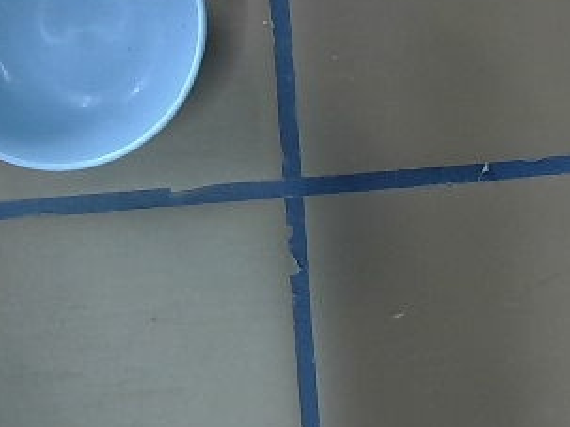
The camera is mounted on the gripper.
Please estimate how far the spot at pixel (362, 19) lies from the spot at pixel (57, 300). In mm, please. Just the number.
219
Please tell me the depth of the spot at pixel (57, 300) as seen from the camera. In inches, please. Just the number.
18.6
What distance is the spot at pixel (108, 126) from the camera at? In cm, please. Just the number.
43.2
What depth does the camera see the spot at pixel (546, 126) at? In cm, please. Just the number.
45.2
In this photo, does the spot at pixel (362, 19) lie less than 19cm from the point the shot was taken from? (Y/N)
N
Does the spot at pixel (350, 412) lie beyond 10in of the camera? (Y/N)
Y
